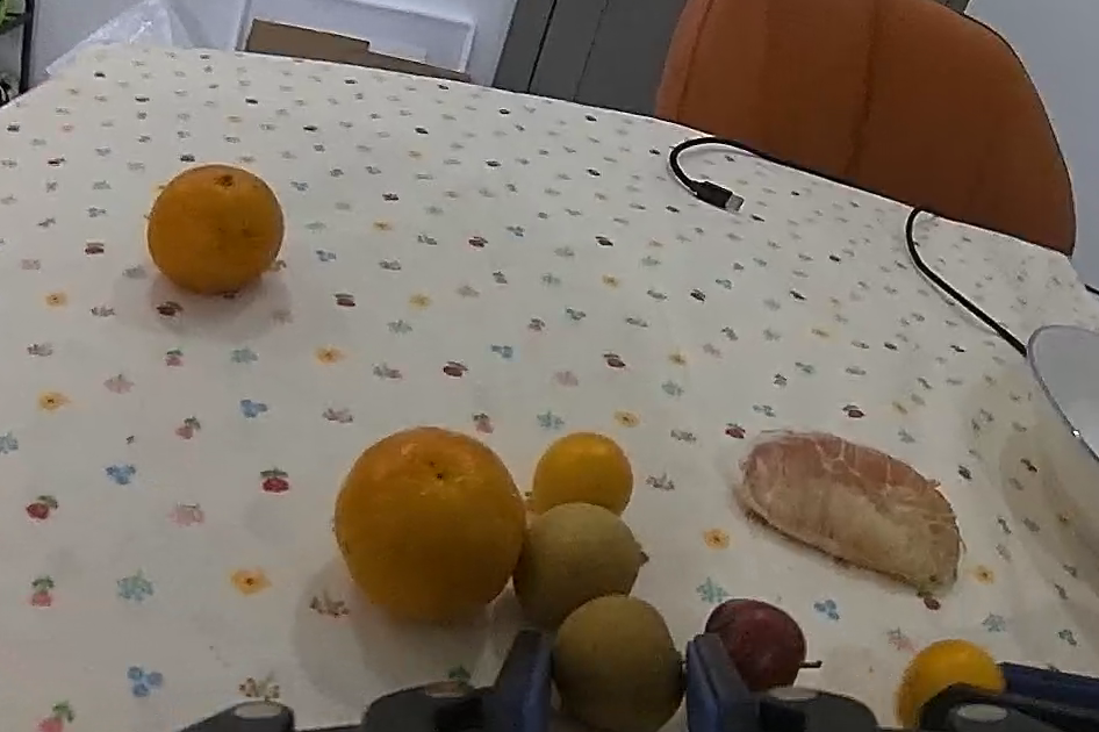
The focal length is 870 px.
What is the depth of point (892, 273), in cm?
44.4
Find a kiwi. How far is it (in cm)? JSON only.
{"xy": [616, 658], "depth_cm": 15.5}
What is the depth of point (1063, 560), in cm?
27.7
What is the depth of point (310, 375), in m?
0.226
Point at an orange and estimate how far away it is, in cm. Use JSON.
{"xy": [429, 510], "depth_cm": 15.9}
